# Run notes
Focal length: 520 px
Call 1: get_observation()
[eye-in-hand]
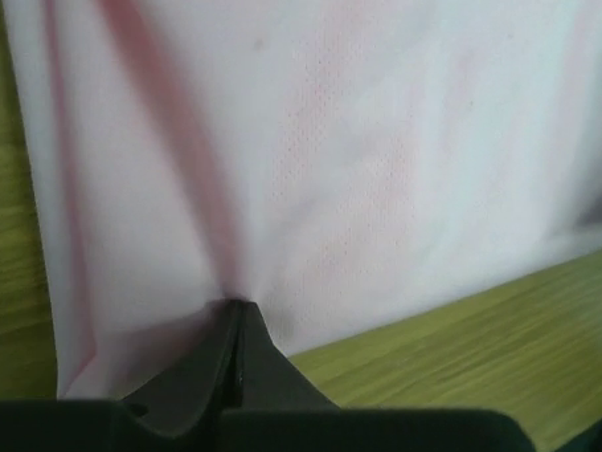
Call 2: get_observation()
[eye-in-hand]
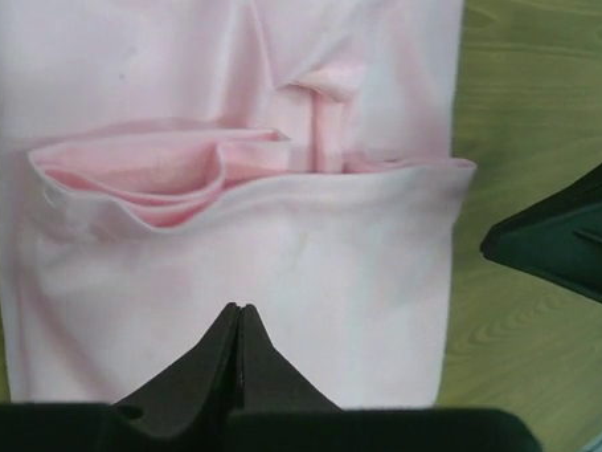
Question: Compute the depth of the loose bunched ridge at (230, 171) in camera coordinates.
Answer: About 22.2 cm.

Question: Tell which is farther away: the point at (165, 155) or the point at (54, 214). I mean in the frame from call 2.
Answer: The point at (165, 155).

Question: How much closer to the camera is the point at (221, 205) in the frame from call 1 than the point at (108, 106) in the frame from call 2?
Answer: 5.1 cm.

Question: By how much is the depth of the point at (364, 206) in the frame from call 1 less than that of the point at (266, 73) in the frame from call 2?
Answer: 6.5 cm.

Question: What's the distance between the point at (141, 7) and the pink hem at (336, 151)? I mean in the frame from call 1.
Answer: About 6.7 cm.

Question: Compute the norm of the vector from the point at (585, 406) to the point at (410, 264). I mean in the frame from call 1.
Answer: About 27.0 cm.

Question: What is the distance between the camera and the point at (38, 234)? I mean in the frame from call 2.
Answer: About 17.6 cm.

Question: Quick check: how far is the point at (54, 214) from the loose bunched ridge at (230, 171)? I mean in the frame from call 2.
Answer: About 7.4 cm.

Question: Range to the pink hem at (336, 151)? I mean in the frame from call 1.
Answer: About 15.3 cm.

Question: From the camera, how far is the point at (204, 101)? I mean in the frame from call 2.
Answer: About 21.4 cm.

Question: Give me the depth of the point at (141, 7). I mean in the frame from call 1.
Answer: About 11.0 cm.

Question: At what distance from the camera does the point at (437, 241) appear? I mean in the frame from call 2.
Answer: About 33.1 cm.

